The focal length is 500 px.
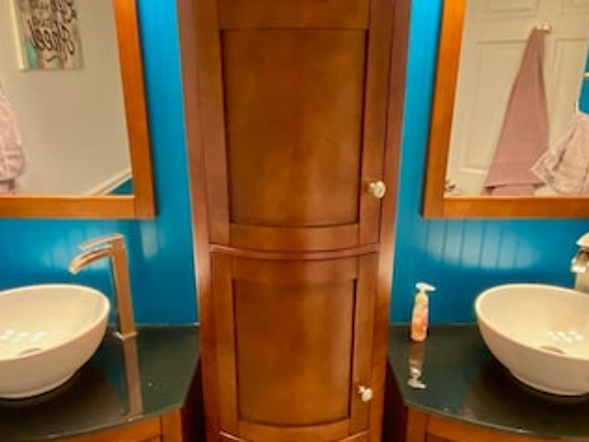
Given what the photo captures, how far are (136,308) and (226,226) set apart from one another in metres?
0.71

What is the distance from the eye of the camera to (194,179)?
3.59ft

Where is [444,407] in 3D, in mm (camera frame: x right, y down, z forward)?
(377, 470, 1231)

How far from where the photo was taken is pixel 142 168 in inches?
58.8

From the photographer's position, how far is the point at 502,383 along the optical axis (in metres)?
1.34

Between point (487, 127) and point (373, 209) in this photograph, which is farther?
point (487, 127)

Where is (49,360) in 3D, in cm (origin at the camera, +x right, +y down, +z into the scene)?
(-58, 33, 117)

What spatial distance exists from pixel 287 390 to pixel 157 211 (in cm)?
69

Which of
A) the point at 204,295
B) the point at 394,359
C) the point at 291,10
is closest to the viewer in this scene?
the point at 291,10

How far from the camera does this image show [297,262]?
1.10m

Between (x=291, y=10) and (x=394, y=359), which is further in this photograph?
(x=394, y=359)

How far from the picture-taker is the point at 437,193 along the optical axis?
1.51m

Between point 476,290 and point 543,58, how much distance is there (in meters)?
0.72

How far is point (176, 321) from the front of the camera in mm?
1650

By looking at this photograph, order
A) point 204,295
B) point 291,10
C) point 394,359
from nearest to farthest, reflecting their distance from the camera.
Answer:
point 291,10 < point 204,295 < point 394,359

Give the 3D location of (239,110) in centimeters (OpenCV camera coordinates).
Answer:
(-11, -22, 104)

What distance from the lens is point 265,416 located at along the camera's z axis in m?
1.23

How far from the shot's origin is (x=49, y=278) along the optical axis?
5.29 feet

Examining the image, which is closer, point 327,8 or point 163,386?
point 327,8

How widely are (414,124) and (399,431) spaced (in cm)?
90

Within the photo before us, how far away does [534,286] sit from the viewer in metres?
1.55

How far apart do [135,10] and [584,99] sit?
1307 millimetres

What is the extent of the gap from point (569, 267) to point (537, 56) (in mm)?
678
